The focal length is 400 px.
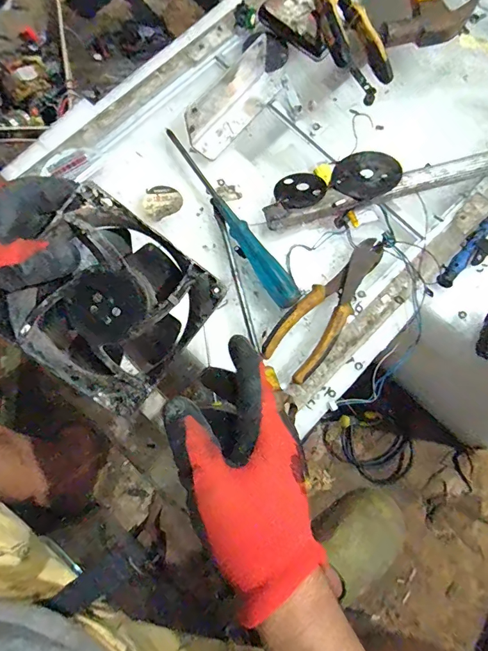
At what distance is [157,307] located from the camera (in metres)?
0.27

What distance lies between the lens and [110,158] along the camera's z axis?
45.7 cm

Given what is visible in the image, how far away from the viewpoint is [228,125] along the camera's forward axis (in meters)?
0.46

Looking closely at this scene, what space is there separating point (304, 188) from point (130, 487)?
21.89 inches

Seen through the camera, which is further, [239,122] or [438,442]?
[438,442]

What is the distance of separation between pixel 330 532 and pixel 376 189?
0.50 meters

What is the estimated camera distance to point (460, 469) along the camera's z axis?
0.65m

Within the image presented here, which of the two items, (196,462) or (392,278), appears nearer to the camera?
(196,462)

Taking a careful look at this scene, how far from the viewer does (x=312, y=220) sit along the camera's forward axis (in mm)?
431

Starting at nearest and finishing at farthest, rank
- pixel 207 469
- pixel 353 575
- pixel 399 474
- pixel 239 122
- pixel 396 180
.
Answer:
pixel 207 469 → pixel 396 180 → pixel 239 122 → pixel 353 575 → pixel 399 474

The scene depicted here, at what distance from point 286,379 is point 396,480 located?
376 mm

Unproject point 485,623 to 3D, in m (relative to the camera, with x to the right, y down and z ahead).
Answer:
(0.372, 0.457, 0.611)

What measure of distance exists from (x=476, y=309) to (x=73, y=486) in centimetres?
59.8

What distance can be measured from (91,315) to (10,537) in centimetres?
27.2

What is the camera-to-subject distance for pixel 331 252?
43.1cm

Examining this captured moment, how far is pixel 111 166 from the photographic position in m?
0.45

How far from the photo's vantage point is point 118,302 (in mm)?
267

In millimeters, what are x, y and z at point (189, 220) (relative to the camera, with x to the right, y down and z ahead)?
(-61, -117, 440)

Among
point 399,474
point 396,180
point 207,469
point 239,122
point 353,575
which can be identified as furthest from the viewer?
point 399,474

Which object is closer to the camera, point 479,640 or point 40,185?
point 40,185

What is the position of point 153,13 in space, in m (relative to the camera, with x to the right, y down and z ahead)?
(-0.202, -0.695, 0.887)

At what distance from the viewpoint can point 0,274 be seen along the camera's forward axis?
0.23 meters

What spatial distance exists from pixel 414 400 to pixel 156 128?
55.2 centimetres
